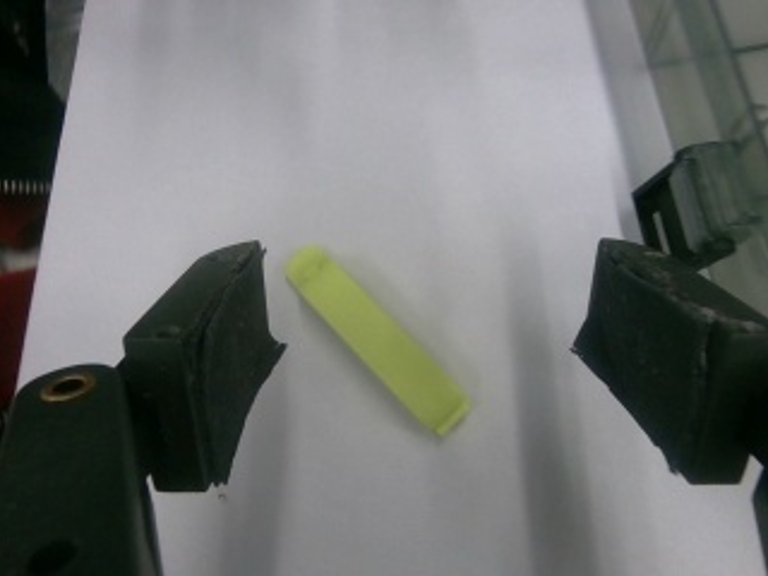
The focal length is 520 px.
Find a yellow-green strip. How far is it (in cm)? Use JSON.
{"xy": [370, 332], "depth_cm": 13.5}
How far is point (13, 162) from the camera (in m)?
0.20
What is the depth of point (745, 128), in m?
0.11
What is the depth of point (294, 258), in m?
0.15
